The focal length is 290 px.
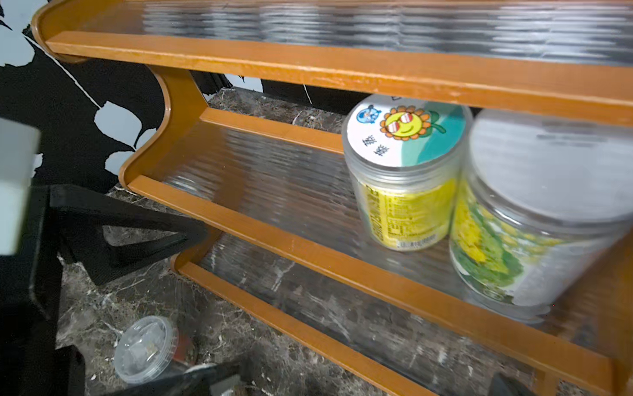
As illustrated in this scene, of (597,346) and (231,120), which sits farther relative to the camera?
(231,120)

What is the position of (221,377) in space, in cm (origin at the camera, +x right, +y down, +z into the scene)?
(-4.7, 8.3, 14.2)

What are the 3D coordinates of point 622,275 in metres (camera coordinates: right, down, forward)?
(0.198, 0.046, 0.164)

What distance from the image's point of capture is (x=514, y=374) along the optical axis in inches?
10.71

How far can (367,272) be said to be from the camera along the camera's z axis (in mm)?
220

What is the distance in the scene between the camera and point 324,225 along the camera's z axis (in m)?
0.265

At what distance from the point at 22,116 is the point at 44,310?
627mm

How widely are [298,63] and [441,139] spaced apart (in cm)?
9.1

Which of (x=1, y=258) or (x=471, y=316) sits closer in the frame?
(x=1, y=258)

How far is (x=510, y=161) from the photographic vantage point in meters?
0.132

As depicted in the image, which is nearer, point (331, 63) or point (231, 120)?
point (331, 63)

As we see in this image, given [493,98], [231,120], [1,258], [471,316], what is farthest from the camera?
[231,120]

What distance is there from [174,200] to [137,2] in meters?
0.181

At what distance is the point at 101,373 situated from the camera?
413 millimetres

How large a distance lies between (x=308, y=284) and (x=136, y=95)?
0.596m

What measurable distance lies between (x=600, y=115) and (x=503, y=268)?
0.090 meters

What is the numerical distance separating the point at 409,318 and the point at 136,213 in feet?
0.977

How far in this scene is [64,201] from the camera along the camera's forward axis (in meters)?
0.174

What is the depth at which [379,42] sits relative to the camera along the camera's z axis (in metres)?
0.156

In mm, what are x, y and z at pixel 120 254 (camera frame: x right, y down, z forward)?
(-132, 37, 210)

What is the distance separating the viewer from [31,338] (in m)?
0.141

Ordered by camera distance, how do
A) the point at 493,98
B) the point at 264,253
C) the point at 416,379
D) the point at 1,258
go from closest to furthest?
1. the point at 493,98
2. the point at 1,258
3. the point at 416,379
4. the point at 264,253

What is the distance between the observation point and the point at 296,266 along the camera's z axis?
42.8 centimetres
